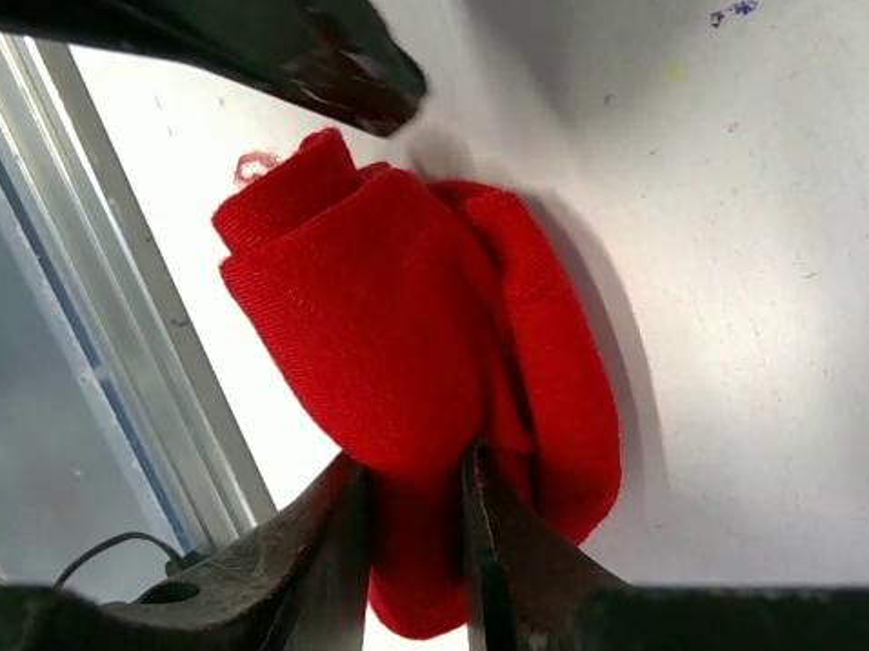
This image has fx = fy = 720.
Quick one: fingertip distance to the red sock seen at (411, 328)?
Distance is 3.8cm.

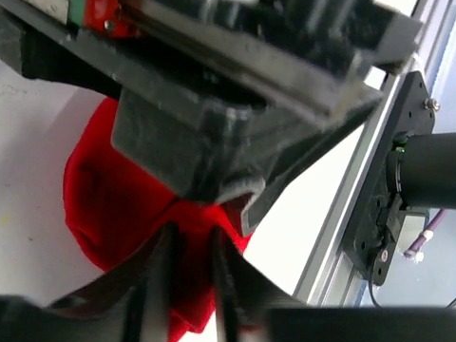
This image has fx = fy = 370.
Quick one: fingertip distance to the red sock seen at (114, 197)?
Distance is 3.4cm.

